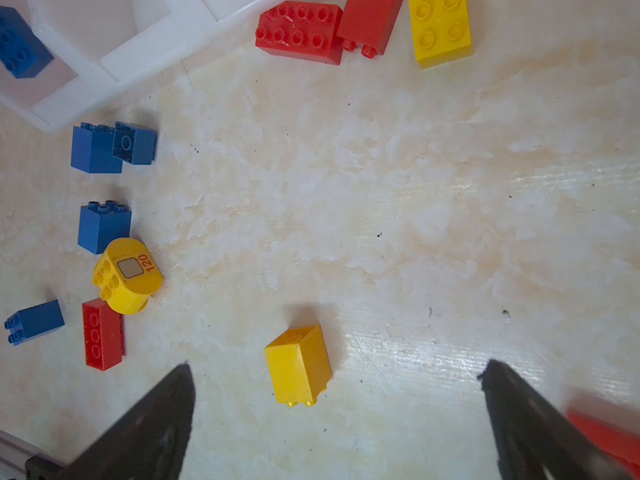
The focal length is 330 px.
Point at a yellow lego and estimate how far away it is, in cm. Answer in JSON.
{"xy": [442, 41], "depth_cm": 19.2}
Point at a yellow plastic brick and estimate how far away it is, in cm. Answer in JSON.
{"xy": [125, 276], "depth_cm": 30.2}
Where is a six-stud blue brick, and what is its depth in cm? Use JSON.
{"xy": [35, 321], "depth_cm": 38.5}
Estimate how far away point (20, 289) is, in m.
0.446
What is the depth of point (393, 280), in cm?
23.0
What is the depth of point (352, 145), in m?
0.239
